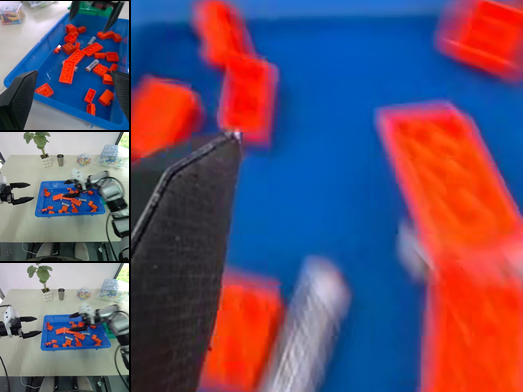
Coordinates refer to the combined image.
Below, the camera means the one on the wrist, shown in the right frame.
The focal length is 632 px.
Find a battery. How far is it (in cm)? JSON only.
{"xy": [300, 327], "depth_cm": 19.0}
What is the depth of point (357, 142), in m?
0.241
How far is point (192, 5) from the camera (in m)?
0.255
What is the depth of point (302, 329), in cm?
18.9
